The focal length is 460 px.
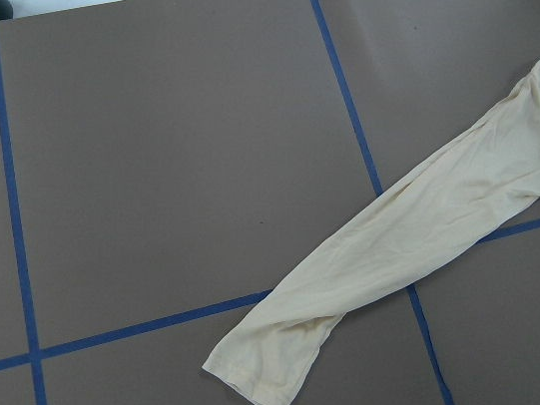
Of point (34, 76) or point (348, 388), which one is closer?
point (348, 388)

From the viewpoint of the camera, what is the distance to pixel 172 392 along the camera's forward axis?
464 mm

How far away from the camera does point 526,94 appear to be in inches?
23.52

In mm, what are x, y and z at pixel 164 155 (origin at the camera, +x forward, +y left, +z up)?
(533, 122, 54)

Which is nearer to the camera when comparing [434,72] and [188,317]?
[188,317]

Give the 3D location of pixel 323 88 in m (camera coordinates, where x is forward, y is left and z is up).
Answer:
(0.576, -0.066, 0.141)

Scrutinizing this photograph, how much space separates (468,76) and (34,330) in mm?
590

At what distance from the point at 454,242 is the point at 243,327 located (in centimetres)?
25.6

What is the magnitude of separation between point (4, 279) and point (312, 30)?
0.463 meters

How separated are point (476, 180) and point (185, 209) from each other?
0.345 meters

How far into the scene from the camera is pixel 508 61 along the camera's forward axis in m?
0.613

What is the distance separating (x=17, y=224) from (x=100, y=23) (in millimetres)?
264

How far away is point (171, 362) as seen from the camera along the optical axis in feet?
1.548

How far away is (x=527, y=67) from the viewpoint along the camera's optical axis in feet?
2.015

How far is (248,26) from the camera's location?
0.590m

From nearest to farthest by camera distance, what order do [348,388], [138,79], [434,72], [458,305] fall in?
1. [348,388]
2. [458,305]
3. [138,79]
4. [434,72]

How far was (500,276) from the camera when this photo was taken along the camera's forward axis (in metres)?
0.531

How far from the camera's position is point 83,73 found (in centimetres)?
55.1

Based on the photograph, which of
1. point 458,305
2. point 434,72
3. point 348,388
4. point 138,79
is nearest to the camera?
point 348,388

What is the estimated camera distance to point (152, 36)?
1.881ft

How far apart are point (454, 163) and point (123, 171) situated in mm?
389

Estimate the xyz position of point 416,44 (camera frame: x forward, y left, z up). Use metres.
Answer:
(0.607, -0.189, 0.204)

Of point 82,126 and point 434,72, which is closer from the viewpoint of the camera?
point 82,126
